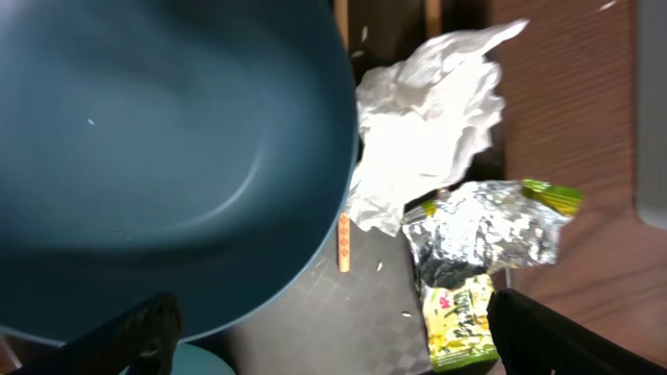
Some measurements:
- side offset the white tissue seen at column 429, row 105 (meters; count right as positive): 0.049
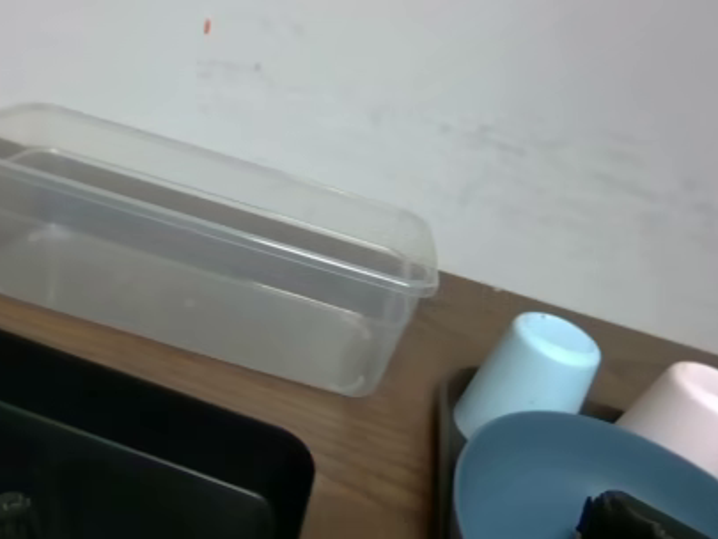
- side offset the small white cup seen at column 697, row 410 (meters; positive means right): 0.228
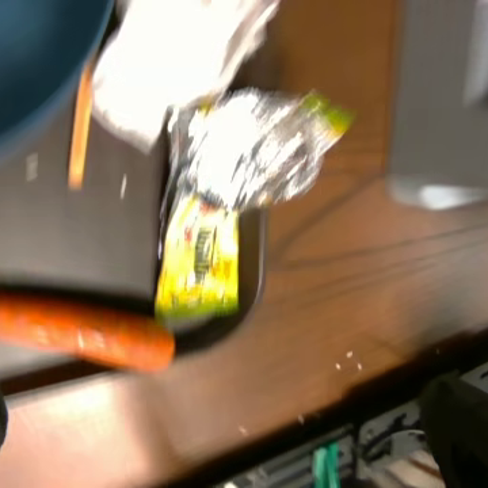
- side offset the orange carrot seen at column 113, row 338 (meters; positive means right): -0.053
